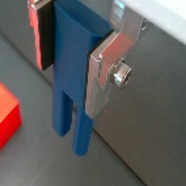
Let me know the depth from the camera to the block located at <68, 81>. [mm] 146mm
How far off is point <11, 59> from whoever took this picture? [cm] 45.0cm
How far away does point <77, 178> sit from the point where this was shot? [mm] 341mm
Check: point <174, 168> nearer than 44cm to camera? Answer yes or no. Yes
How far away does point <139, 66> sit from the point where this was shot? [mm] 357mm
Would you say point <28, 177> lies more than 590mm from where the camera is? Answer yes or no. No
